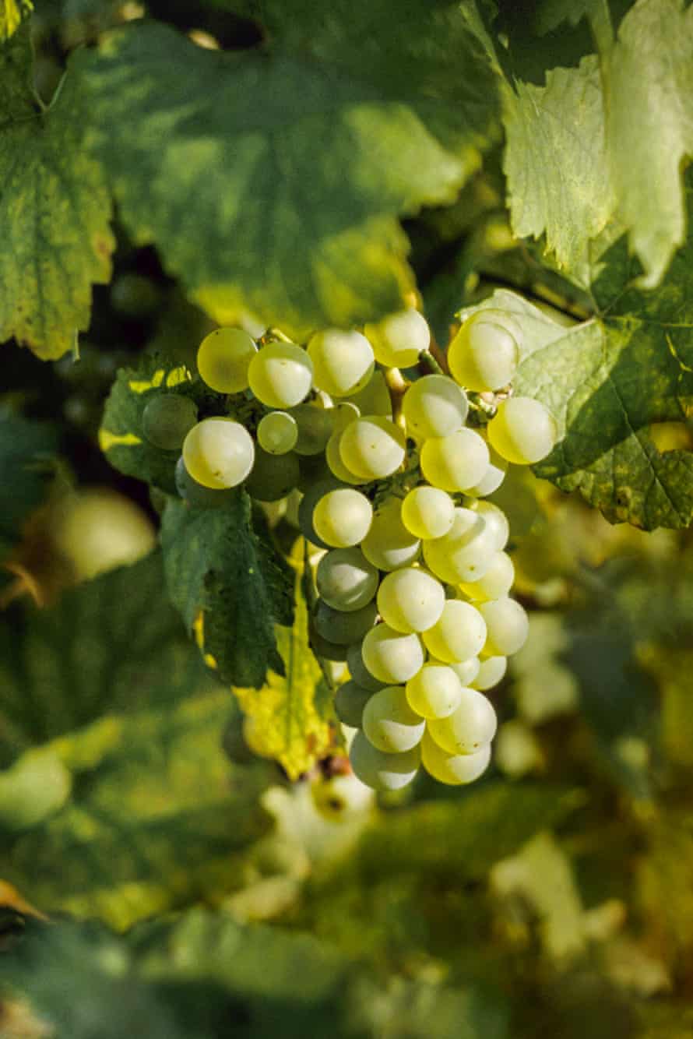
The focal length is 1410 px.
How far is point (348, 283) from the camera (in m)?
0.24
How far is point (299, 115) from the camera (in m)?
0.25
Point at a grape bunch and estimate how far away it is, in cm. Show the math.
Location: (385, 515)
Opposite edges: (322, 332), (472, 777)
Span in pixels = sqrt((472 - 322)^2 + (777 - 332)^2) = 470 px
Physical span ≈ 10.1 cm
Distance = focal length * physical span / span in pixels = 1410 * 10.1 / 470 = 30.3 cm
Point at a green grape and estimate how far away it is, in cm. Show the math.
Location: (483, 352)
Opposite edges: (478, 391), (490, 311)
Span in pixels = sqrt((490 - 478)^2 + (391 - 311)^2) = 81 px
Physical span ≈ 1.7 cm
Distance = focal length * physical span / span in pixels = 1410 * 1.7 / 81 = 29.6 cm
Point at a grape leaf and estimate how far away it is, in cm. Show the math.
Location: (289, 156)
Opposite edges: (111, 177), (488, 137)
Span in pixels = sqrt((488 - 111)^2 + (177 - 137)^2) = 379 px
Physical span ≈ 6.6 cm
Distance = focal length * physical span / span in pixels = 1410 * 6.6 / 379 = 24.6 cm
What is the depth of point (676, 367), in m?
0.32
